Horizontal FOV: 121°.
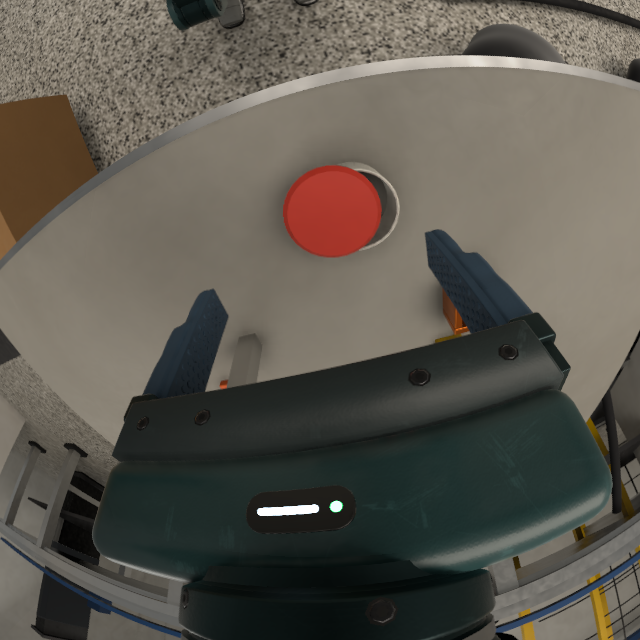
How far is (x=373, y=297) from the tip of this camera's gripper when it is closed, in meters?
0.212

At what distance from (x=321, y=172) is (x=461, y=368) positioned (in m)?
0.207

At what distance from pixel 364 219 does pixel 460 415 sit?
220mm

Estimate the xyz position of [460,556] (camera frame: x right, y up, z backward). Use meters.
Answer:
(0.020, -0.034, -0.031)

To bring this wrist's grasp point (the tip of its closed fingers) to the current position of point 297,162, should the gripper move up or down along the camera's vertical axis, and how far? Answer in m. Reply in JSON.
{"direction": "up", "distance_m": 0.124}

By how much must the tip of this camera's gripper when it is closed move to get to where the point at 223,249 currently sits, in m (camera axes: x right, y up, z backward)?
(-0.104, 0.053, -0.157)

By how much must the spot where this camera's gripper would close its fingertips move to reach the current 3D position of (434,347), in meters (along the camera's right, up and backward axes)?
(0.026, -0.029, 0.087)

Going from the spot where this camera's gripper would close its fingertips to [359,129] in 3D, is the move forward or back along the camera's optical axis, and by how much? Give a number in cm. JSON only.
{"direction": "forward", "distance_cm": 8.5}

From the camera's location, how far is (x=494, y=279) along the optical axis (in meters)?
0.094

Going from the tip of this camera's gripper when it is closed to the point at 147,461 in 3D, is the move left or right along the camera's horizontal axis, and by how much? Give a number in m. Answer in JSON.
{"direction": "left", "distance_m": 0.042}

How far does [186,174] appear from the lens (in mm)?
254

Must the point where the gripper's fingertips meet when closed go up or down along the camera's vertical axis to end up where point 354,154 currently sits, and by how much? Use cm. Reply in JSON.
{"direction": "up", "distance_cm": 13.2}

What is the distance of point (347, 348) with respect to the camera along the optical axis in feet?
1.323

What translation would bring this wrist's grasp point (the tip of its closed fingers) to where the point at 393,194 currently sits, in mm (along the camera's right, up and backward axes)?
(63, 86, -89)

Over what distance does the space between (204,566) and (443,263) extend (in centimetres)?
12.9

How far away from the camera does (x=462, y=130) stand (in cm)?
23.2

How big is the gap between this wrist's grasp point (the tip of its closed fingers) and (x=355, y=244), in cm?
12.0

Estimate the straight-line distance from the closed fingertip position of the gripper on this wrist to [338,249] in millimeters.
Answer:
118

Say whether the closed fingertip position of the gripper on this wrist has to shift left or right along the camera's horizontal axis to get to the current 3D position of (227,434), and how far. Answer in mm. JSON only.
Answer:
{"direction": "left", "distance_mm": 20}

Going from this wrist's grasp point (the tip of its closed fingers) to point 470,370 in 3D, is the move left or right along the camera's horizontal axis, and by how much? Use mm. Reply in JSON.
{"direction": "right", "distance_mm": 31}
